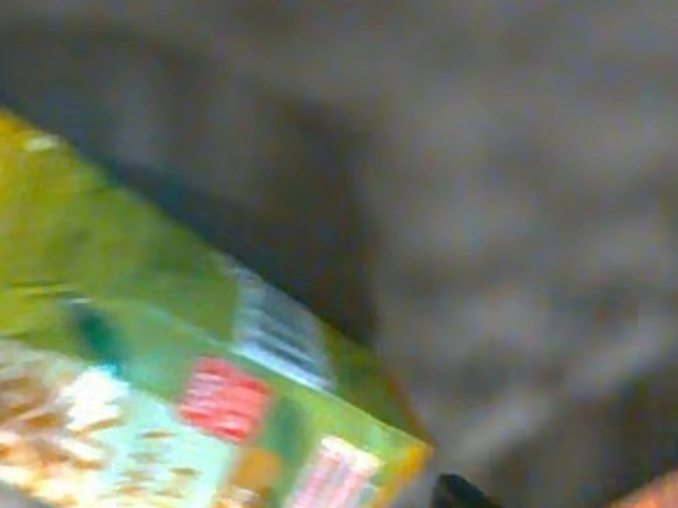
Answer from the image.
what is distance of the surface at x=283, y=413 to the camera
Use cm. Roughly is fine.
13
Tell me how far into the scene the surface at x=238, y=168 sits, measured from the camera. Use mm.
172
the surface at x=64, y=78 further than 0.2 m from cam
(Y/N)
N
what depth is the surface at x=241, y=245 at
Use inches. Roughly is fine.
7
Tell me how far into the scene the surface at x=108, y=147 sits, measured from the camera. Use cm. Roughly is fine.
16
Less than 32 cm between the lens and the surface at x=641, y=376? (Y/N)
Y
